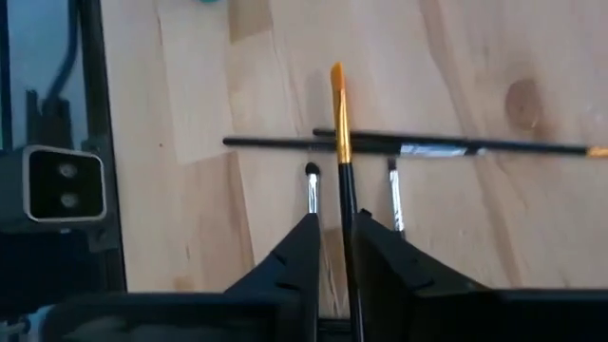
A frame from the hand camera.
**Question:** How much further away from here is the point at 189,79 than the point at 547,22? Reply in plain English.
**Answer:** Compared with the point at 547,22, the point at 189,79 is farther from the lens by 56 mm.

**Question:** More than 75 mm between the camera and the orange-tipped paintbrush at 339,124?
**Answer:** yes

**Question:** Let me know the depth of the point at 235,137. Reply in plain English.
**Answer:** The point at 235,137 has a depth from the camera of 190 mm.

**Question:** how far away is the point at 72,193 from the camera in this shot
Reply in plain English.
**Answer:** The photo places the point at 72,193 at a depth of 181 mm.

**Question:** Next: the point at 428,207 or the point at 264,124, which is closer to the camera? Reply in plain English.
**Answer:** In the depth comparison of the point at 428,207 and the point at 264,124, the closer one is the point at 428,207.

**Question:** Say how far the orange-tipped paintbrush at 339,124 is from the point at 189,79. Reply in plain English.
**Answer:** The orange-tipped paintbrush at 339,124 and the point at 189,79 are 112 mm apart.

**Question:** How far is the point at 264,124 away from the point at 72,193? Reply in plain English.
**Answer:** In the real scene, the point at 264,124 and the point at 72,193 are separated by 121 mm, point to point.

